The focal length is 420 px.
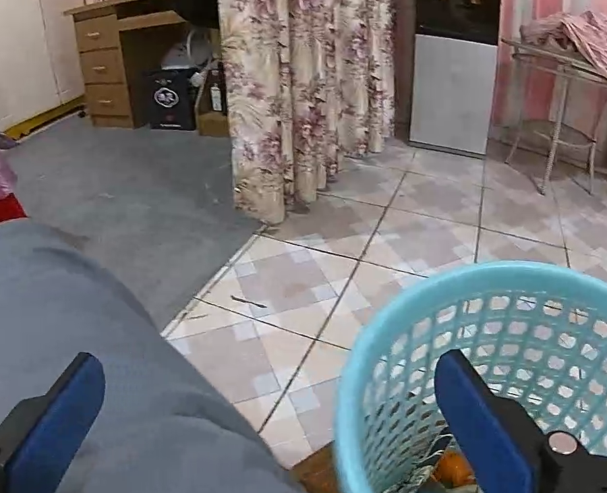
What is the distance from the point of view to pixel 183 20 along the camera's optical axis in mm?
1601

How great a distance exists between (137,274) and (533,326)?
1.003 meters

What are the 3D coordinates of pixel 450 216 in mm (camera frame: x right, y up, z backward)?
(474, 96, -1288)

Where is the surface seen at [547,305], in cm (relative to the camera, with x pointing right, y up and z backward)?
(19.1, -4.6, -28.4)

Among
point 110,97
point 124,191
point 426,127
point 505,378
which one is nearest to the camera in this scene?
point 505,378

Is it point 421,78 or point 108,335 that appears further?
point 421,78

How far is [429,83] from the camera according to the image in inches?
62.27

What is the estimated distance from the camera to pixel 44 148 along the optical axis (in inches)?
77.38

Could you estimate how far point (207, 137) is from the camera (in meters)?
1.896

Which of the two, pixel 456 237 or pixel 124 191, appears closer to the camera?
pixel 456 237

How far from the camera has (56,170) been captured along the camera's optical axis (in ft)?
5.552

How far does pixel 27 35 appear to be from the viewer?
199.7 centimetres

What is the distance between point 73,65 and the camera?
2.406 m

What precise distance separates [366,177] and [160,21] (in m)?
1.192

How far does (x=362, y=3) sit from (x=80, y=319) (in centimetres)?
131.6

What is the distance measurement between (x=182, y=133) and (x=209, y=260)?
3.603 feet

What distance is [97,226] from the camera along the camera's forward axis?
1.275 metres

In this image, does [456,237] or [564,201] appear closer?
[456,237]

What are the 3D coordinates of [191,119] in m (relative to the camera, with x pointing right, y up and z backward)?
(-0.554, 0.636, -1.966)

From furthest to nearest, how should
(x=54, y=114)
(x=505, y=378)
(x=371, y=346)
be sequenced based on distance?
(x=54, y=114)
(x=505, y=378)
(x=371, y=346)

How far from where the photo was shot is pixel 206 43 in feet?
5.754

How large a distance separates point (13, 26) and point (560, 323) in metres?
2.937

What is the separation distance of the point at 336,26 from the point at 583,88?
48.88 inches
